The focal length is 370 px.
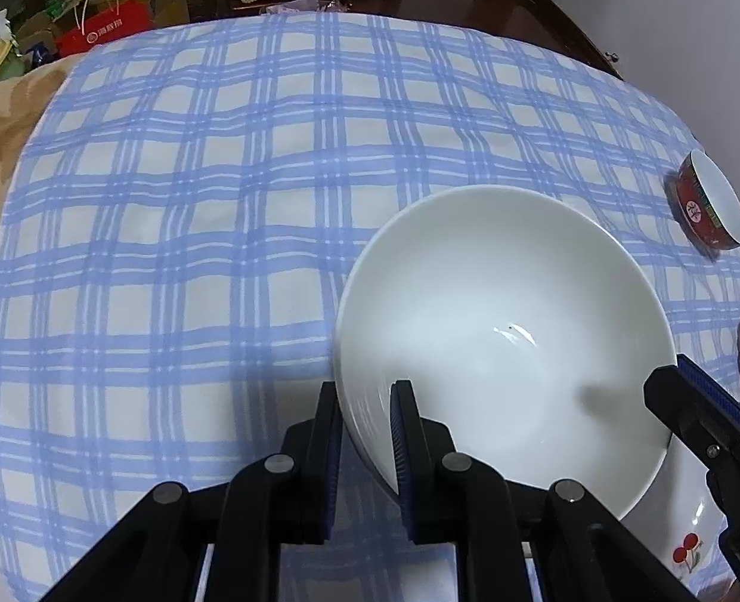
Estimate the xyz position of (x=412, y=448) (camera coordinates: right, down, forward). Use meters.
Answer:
(0.010, 0.036, 0.084)

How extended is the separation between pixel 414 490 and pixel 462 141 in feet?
0.778

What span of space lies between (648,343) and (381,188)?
171 mm

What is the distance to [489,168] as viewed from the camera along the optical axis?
0.775ft

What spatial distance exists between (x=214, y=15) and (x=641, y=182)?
4.000 feet

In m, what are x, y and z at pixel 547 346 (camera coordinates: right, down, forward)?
(0.086, 0.022, 0.163)

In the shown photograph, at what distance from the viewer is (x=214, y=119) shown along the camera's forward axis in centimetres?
22.8

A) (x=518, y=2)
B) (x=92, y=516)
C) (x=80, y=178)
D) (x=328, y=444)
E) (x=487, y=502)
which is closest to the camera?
(x=487, y=502)

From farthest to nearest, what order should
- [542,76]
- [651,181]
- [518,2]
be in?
[518,2], [542,76], [651,181]

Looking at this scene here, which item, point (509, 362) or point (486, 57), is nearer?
point (509, 362)

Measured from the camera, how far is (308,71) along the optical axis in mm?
244

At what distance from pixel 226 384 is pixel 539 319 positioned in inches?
6.14

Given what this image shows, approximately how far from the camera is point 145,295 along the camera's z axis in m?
0.179

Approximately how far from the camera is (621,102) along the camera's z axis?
1.047 feet

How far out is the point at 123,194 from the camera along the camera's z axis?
0.639 feet

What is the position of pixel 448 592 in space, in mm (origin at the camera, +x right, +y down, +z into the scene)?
(43, 158, 149)

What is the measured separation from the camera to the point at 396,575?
15.1 cm

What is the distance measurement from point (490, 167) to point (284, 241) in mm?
149

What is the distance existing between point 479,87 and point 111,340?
1.101ft

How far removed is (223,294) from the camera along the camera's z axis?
18.6 cm

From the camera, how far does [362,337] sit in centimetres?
13.4

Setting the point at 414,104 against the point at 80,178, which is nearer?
the point at 80,178

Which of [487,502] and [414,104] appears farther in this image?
[414,104]
